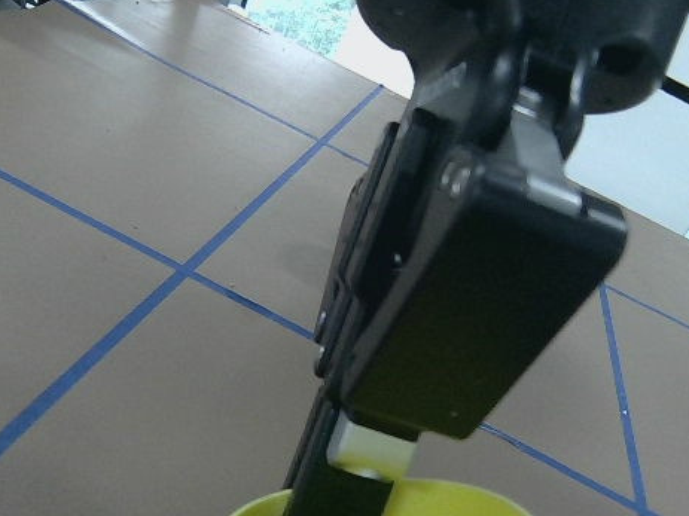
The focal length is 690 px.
Question: how far away is pixel (343,182) from the camera in this shot
Answer: ~32.3 in

Question: What distance separates pixel (343,182) from pixel (165,463)?
Answer: ~19.4 in

Question: Is it the case that pixel (252,51) lies farther from the camera than pixel (645,406)?
Answer: yes

Question: Estimate depth: pixel (601,260).
Answer: ~4.7 in

Question: For this image, determine the depth of pixel (606,469).
Answer: ~21.9 in

Question: What's the camera's distance to pixel (165,463)?
Answer: ~15.1 in

Question: How far off is pixel (311,501) from whoever took this picture?
Answer: ~6.4 in

